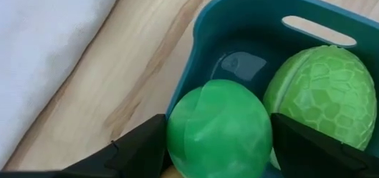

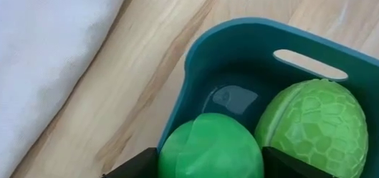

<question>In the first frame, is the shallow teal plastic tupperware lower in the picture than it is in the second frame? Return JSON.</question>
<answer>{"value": "no"}</answer>
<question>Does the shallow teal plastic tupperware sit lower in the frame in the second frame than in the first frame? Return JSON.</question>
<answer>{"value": "yes"}</answer>
